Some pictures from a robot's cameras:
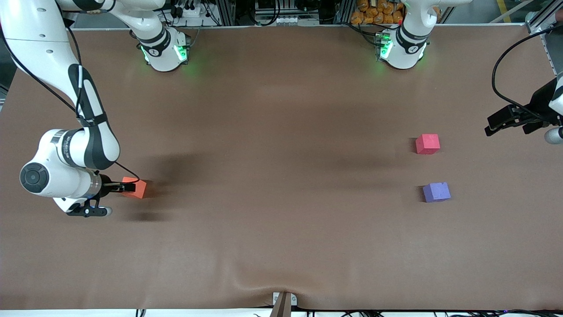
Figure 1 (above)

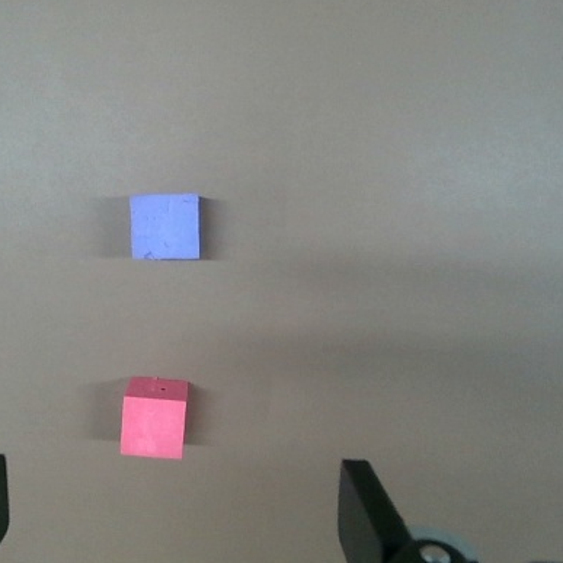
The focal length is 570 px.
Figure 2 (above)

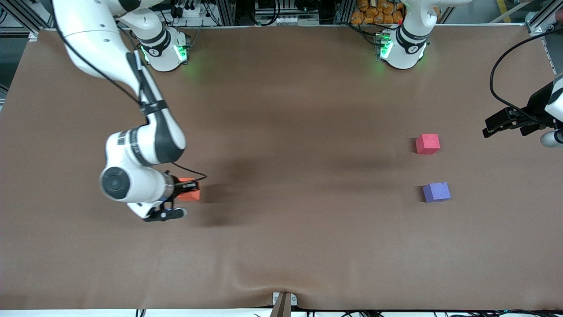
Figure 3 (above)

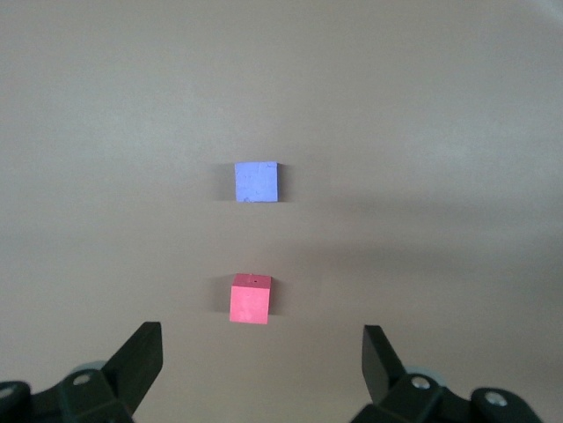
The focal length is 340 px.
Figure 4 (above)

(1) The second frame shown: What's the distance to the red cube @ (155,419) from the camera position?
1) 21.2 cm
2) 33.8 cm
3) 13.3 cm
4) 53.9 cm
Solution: 4
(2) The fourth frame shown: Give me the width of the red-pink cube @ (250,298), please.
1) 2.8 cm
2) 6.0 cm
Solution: 2
